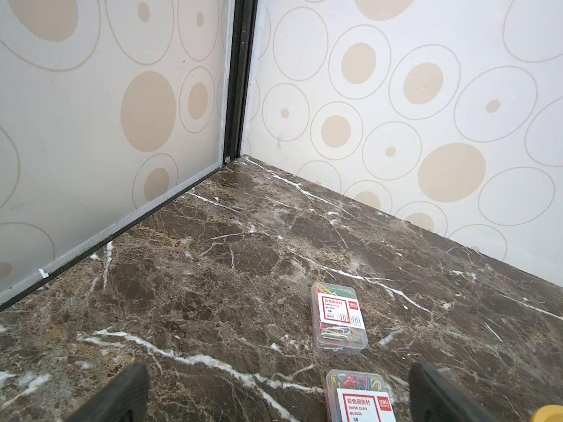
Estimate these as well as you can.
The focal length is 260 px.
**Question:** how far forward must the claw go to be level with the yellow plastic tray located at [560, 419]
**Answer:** 5.4 centimetres from the fingertips.

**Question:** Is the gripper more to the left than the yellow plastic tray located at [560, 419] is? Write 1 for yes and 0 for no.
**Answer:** 1

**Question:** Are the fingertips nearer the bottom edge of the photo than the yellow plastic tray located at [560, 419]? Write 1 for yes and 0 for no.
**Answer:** 0.

